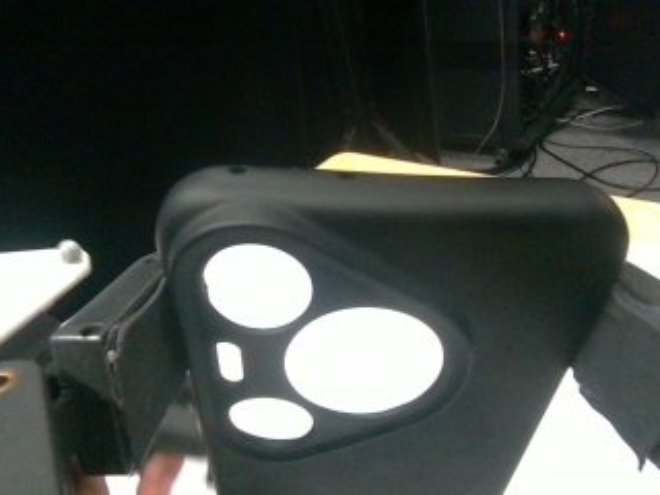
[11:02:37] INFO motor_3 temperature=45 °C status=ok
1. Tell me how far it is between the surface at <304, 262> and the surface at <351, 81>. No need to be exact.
approx. 1530 millimetres
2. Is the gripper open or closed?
The gripper is open, with its jaws wide apart.
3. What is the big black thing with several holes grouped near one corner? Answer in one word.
Case
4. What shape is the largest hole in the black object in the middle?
Round, looking like an oval
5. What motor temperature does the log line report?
45 °C
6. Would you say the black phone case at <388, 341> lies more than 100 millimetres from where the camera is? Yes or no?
no
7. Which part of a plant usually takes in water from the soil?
The roots
